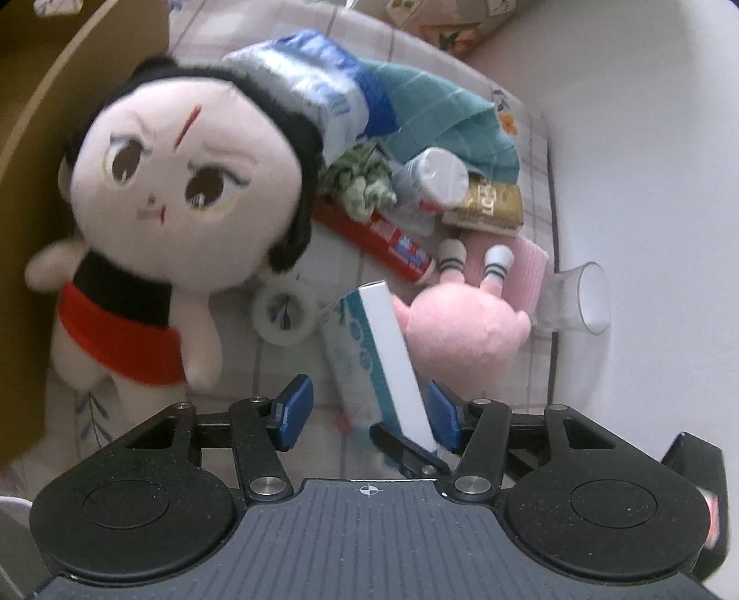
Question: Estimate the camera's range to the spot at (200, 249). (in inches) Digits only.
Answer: 6

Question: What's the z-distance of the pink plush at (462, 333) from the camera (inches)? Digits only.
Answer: 9

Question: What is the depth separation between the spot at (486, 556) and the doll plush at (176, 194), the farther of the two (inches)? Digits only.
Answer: 3

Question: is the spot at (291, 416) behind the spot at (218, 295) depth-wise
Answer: No.

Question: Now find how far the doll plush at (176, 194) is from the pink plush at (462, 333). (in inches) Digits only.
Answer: 8

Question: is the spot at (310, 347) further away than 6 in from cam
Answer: Yes.

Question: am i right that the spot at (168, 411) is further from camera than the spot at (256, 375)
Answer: No.

